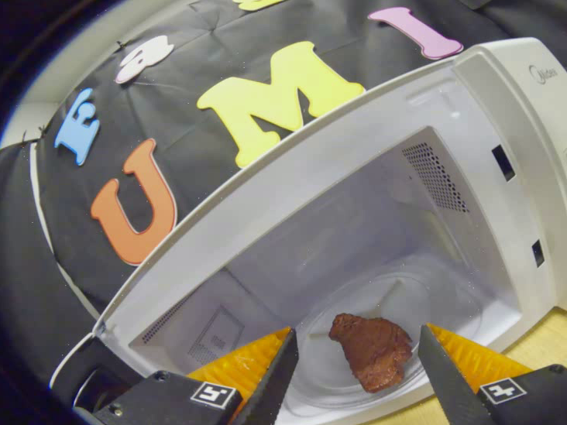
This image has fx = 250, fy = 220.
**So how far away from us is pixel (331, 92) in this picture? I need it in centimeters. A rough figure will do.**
53 cm

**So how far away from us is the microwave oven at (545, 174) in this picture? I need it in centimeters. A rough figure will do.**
8 cm

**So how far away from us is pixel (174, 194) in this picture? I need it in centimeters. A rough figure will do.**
60 cm

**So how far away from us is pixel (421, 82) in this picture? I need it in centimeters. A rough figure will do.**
10 cm

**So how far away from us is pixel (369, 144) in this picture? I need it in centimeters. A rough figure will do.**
11 cm

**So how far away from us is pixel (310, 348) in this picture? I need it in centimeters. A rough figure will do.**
27 cm

